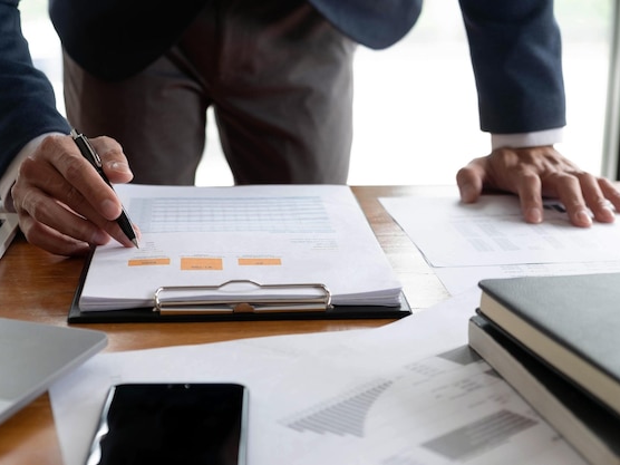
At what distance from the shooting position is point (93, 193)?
76 cm

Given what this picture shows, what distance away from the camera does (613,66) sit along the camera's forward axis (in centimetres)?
256

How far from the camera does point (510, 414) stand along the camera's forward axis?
0.50 meters

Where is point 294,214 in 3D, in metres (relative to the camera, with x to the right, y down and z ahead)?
(-0.02, -0.02, 0.90)

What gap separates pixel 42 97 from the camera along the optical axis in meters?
0.99

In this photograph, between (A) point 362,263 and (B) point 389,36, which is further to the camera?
(B) point 389,36

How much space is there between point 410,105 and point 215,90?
5.60 ft

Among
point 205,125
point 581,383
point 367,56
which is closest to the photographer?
point 581,383

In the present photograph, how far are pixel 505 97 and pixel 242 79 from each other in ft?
1.51

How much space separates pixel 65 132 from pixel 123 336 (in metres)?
0.46

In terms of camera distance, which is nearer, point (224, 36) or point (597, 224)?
point (597, 224)

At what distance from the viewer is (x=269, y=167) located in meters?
1.43

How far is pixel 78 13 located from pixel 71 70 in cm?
20

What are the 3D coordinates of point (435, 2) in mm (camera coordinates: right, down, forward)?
(449, -823, 2666)

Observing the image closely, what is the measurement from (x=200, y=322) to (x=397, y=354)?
7.2 inches

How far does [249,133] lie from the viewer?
140 centimetres

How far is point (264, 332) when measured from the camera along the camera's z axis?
2.10 ft

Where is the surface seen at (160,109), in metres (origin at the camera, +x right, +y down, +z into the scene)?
(-0.27, -0.22, 1.33)

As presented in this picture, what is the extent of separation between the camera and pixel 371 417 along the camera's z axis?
1.62 ft

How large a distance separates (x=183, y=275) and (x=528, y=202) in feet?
1.64

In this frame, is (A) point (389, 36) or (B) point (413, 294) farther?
(A) point (389, 36)

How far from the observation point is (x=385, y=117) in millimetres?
2930

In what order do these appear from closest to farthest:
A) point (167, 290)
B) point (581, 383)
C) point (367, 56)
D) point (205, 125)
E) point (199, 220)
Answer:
point (581, 383)
point (167, 290)
point (199, 220)
point (205, 125)
point (367, 56)
